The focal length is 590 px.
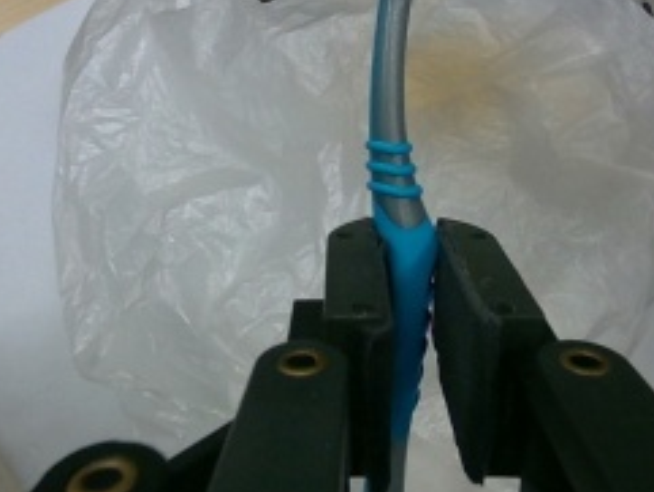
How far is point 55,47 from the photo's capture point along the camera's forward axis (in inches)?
14.99

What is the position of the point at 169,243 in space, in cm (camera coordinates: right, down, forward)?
(-5.3, -0.1, 20.3)

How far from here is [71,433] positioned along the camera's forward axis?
24.8 centimetres

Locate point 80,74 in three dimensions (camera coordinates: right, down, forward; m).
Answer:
(-0.107, -0.075, 0.260)

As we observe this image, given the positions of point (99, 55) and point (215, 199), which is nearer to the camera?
point (215, 199)

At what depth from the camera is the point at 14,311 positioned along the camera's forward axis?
0.922 feet

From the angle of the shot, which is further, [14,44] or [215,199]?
[14,44]

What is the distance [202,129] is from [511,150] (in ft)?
0.557

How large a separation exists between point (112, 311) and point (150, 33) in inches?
5.00

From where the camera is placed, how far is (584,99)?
12.83 inches

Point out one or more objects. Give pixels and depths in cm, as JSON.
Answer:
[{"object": "toothbrush", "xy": [400, 175], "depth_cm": 8.8}]

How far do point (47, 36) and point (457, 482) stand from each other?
361 millimetres

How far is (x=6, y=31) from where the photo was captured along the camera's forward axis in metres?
0.422

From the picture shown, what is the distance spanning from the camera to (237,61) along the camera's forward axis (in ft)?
0.707

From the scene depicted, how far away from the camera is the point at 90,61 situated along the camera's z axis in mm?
262

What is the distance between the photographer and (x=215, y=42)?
0.223 metres

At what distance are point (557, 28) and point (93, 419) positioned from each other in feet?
1.091

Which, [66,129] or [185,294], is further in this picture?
[66,129]
